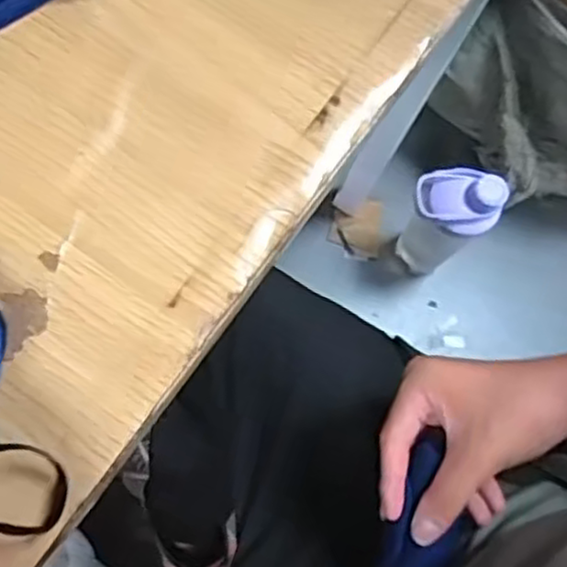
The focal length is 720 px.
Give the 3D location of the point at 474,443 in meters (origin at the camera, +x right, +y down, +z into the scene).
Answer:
(0.105, 0.088, 0.416)

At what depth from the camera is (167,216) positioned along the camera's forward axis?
290mm

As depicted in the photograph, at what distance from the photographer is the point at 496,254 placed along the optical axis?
1.119 m

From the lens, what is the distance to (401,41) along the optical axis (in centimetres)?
32.6

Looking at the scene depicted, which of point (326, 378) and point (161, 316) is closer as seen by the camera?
point (161, 316)

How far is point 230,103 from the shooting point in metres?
0.308

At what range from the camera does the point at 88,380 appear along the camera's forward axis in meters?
0.268

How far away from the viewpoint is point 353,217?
1.097 meters

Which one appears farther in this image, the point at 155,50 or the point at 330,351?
the point at 330,351

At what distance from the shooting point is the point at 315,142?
30.7cm

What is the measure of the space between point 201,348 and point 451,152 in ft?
3.040

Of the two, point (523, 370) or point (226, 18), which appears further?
point (523, 370)

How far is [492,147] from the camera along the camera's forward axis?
3.685 feet

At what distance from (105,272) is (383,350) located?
340 millimetres

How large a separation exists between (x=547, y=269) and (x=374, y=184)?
29.1 cm

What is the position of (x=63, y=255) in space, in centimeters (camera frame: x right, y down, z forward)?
(-8.7, -1.1, 28.0)

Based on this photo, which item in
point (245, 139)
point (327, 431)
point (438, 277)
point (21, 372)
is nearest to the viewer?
point (21, 372)

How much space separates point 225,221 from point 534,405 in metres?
0.215

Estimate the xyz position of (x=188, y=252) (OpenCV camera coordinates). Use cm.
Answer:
(-3.8, -1.3, 28.8)

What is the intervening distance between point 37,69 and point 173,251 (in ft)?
0.334

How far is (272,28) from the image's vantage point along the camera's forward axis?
0.320 metres

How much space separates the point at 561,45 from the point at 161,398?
783 mm

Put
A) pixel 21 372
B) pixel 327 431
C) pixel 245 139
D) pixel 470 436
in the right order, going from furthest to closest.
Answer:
pixel 327 431, pixel 470 436, pixel 245 139, pixel 21 372
